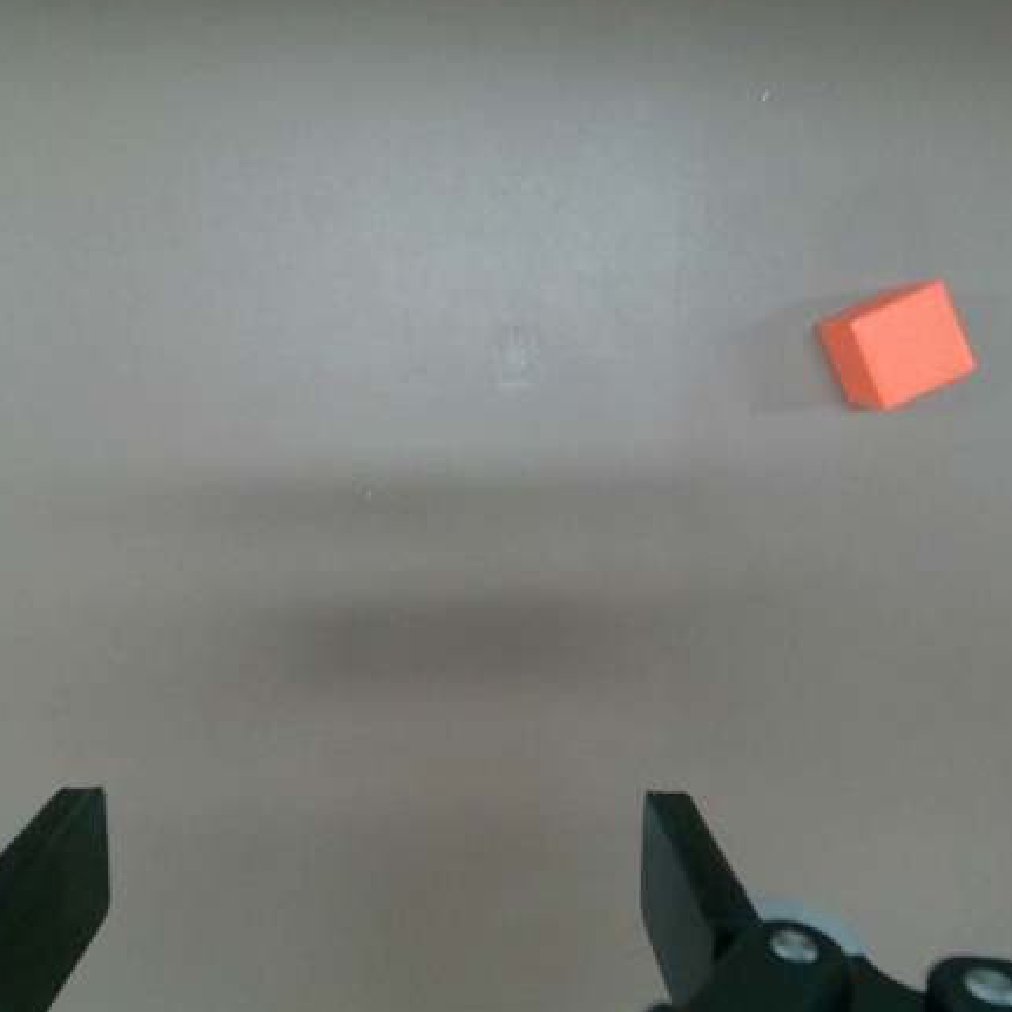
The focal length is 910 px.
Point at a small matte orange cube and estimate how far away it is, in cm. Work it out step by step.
Pixel: (900, 348)
Edge pixels: (875, 297), (917, 396)
Span in pixels = sqrt((917 - 875)^2 + (396 - 297)^2) = 108 px
Actual span: about 5.5 cm
Depth = focal length * actual span / span in pixels = 910 * 5.5 / 108 = 46.3 cm
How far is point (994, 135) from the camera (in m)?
0.486
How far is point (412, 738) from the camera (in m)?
0.544
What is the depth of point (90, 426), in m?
0.531
